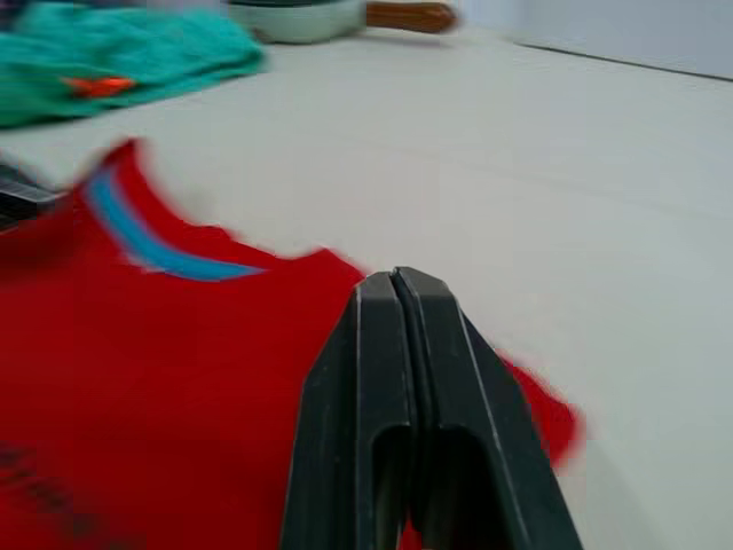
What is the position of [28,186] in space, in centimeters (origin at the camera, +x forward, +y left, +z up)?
(18.2, 13.9, 3.5)

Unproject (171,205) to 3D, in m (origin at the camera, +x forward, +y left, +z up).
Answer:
(0.205, 0.090, 0.030)

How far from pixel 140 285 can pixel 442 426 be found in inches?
5.76

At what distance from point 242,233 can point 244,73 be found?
306 mm

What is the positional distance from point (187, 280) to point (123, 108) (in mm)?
277

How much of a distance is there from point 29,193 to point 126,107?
22.4 centimetres

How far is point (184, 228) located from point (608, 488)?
18.0 cm

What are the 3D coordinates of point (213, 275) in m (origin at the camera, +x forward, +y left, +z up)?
(0.169, 0.058, -0.001)

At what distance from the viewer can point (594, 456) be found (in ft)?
0.343

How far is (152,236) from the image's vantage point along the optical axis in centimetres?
18.9

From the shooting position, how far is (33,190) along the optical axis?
0.181m

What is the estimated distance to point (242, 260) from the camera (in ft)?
0.574

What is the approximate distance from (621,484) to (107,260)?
0.187m

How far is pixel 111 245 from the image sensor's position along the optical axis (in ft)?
0.603

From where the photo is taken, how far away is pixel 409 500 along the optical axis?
0.204ft

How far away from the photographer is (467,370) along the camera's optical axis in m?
0.062

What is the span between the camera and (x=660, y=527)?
93 mm

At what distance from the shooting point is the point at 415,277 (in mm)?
84
